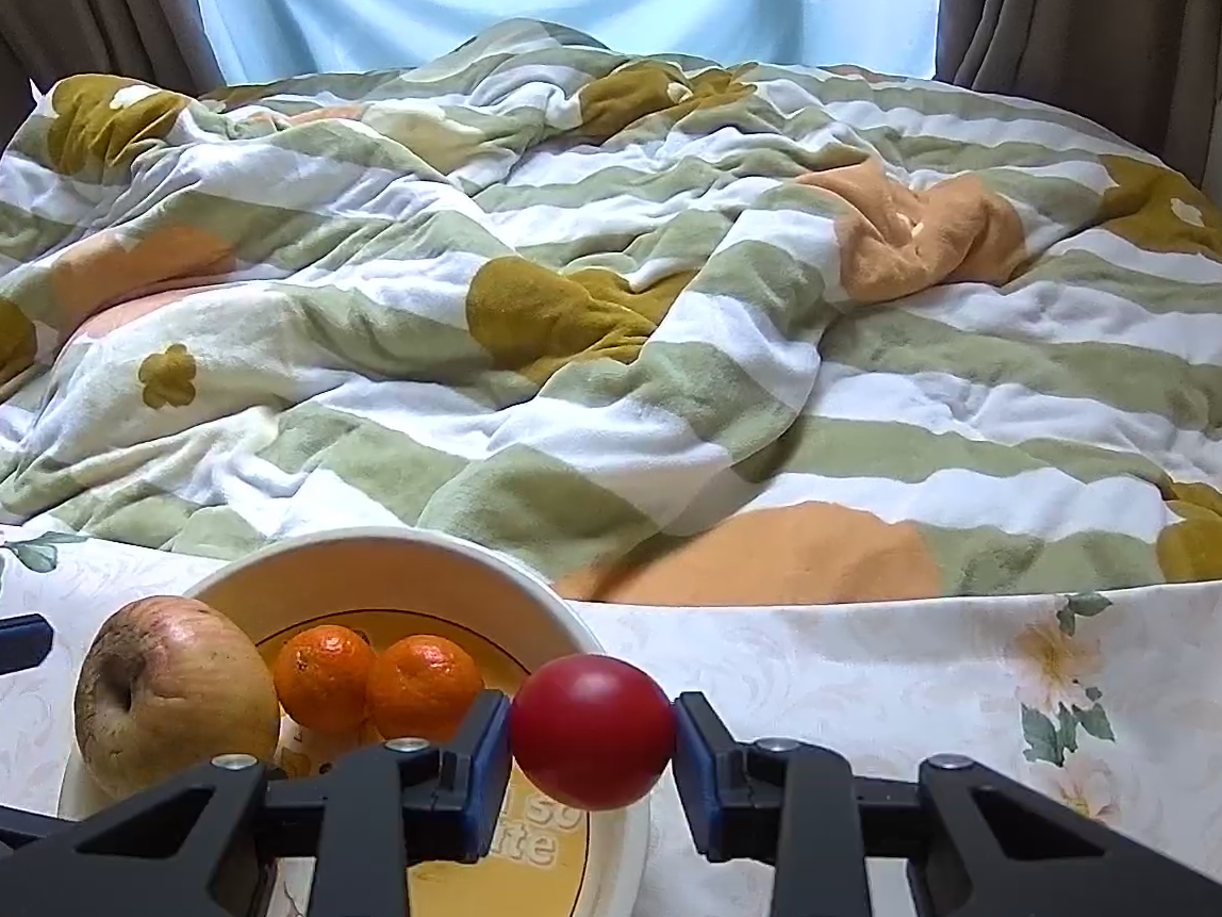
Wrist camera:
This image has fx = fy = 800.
Quick check: width of the red fruit in mm? Answer: Roughly 29 mm.
Depth-wise, which is further back, the rumpled striped quilt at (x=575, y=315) or the apple? Answer: The rumpled striped quilt, it's more distant.
In the actual world, the apple at (x=177, y=692) is how far from the rumpled striped quilt in mm? Answer: I'd say 464 mm.
